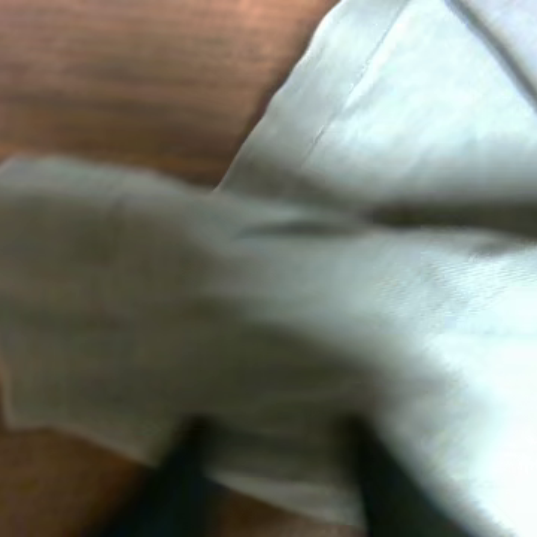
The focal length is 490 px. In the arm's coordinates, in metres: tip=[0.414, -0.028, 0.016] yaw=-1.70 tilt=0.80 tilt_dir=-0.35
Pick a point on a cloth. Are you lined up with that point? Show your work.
Cloth: at (402, 281)
Spot straight below the gripper: (262, 439)
Gap right in the picture ≈ 0.028 m
Gap up in the picture ≈ 0.035 m
Picture right, in the arm's axes = (cos(yaw), sin(yaw)) = (cos(-1.70), sin(-1.70)) = (-0.129, -0.992)
Picture up, in the arm's axes = (-sin(yaw), cos(yaw)) = (0.992, -0.129)
Move = gap right × picture right + gap up × picture up = 0.028 × (-0.129, -0.992) + 0.035 × (0.992, -0.129) = (0.031, -0.032) m
Goal = tip + move = (0.414, -0.028) + (0.031, -0.032) = (0.445, -0.060) m
Distance to move = √(0.031² + (-0.032)²) = 0.045 m
Lined up (within 0.02 m)? 0.045 ≥ 0.02, so no
